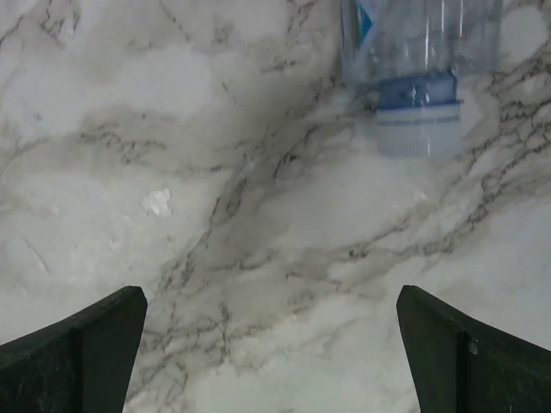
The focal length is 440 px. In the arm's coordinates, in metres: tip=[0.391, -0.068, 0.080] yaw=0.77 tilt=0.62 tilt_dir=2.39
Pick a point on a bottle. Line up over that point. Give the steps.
Bottle: pixel (418, 41)
Spot straight below the gripper: (278, 244)
Error right in the picture ≈ 0.062 m
Error up in the picture ≈ 0.091 m
Picture right, in the arm's axes = (cos(yaw), sin(yaw)) = (cos(0.77), sin(0.77)) = (0.718, 0.696)
Picture up, in the arm's axes = (-sin(yaw), cos(yaw)) = (-0.696, 0.718)
Move = error right · picture right + error up · picture up = 0.062 · (0.718, 0.696) + 0.091 · (-0.696, 0.718) = (-0.019, 0.108) m
Target = tip + move = (0.391, -0.068) + (-0.019, 0.108) = (0.372, 0.040) m
Distance to move = √((-0.019)² + 0.108²) = 0.110 m
Lined up before the move (within 0.02 m)? 0.110 ≥ 0.02, so no
